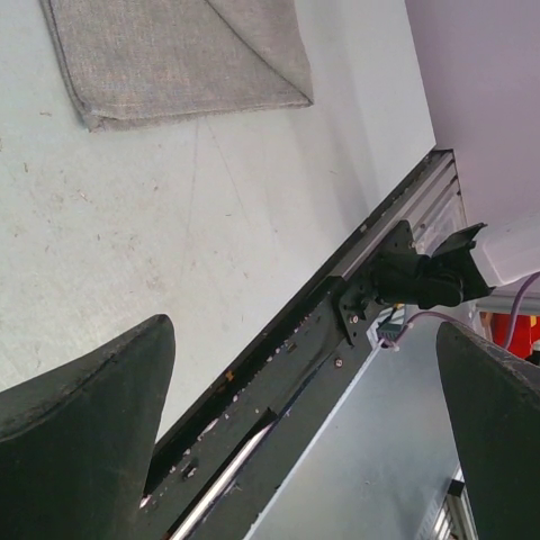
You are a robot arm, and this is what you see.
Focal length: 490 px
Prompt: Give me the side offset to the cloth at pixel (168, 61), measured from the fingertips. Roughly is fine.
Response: 0.11 meters left

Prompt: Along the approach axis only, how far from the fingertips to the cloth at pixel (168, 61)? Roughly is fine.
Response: 0.28 meters

